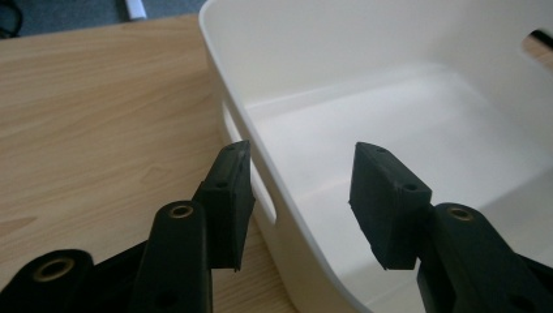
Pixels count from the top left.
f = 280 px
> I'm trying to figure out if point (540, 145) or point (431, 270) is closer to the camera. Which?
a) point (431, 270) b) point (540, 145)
a
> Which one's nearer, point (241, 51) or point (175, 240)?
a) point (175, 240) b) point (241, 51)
a
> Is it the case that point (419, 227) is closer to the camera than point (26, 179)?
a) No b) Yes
b
